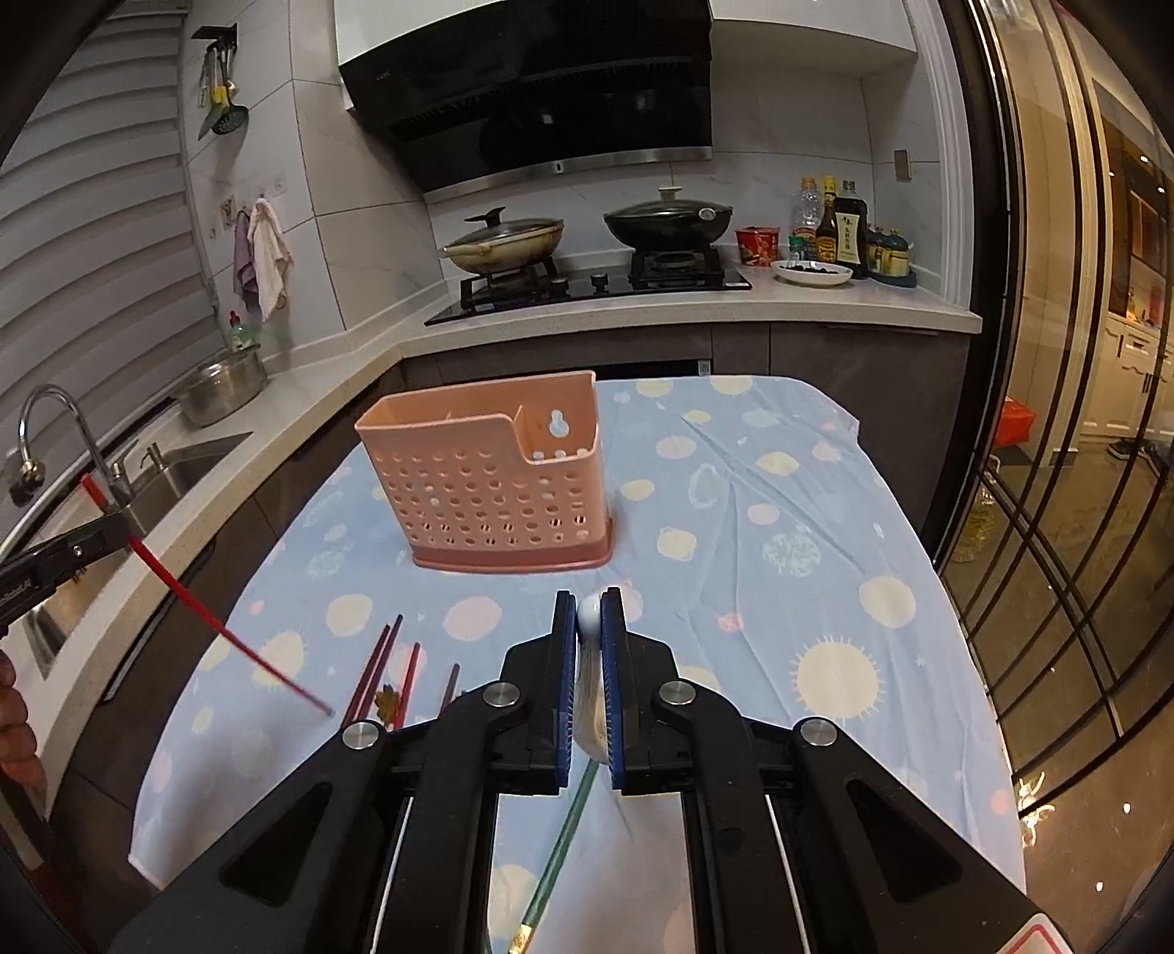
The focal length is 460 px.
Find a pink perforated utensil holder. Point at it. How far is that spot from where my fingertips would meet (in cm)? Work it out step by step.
Where the fingertips would meet: pixel (593, 619), depth ~ 12.9 cm
Pink perforated utensil holder: pixel (491, 472), depth ~ 32.2 cm
Ahead = object depth - fingertip depth = 32.2 - 12.9 = 19.3 cm
Right of the fingertips ~ -7.2 cm
Down from the fingertips ~ -5.2 cm
Total distance = sqrt(ahead**2 + right**2 + down**2) = sqrt(19.3**2 + (-7.2)**2 + (-5.2)**2) = 21.2 cm
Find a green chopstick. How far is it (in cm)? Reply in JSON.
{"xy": [560, 849], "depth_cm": 19.2}
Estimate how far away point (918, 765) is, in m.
0.185
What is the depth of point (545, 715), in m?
0.069
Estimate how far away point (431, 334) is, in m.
0.909
